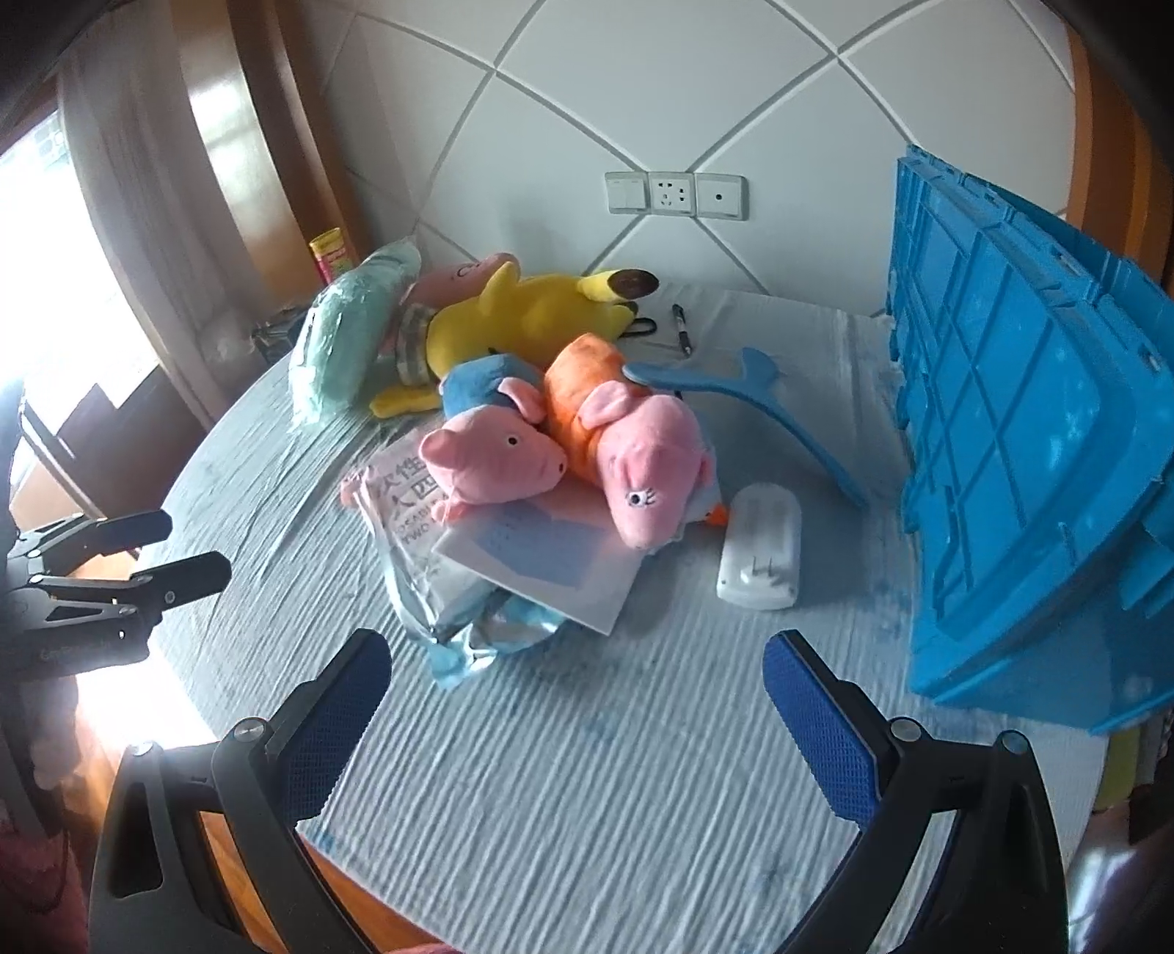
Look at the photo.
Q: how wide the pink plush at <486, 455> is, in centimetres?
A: 10.5 centimetres.
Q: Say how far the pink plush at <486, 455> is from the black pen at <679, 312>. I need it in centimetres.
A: 41.7 centimetres.
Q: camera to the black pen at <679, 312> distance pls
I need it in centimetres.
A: 61.4 centimetres.
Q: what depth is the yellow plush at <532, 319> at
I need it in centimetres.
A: 46.4 centimetres.
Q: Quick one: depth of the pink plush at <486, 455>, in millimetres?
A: 357 millimetres.
